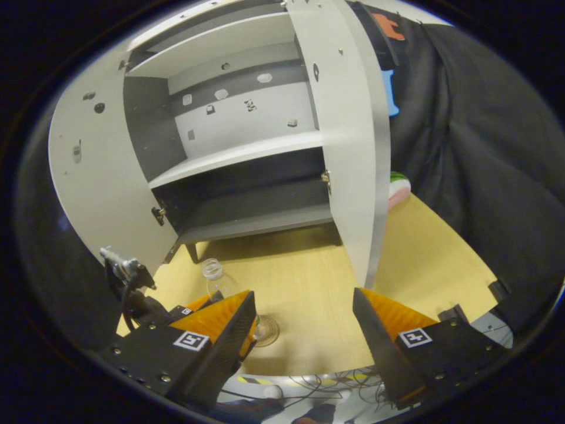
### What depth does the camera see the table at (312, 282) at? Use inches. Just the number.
17.9

